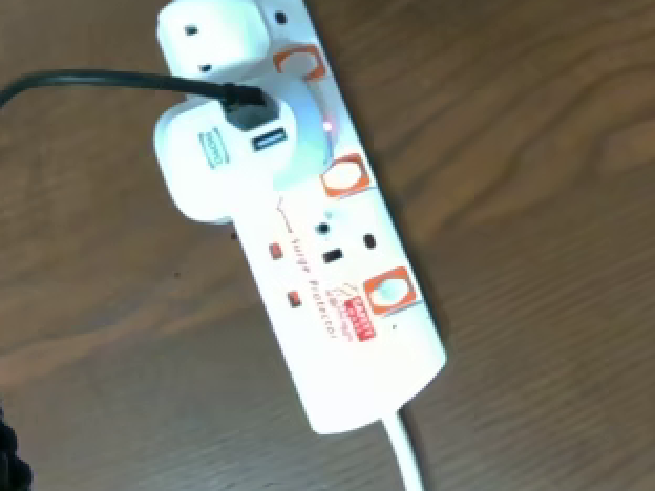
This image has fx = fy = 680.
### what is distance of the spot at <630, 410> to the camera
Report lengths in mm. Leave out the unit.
315

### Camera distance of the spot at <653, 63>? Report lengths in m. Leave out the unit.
0.323

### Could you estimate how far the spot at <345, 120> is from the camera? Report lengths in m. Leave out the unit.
0.305

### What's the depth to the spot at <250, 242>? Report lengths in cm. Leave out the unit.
30.2

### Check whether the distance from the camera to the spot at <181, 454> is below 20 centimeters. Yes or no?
No

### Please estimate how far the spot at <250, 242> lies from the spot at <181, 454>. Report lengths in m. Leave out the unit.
0.106

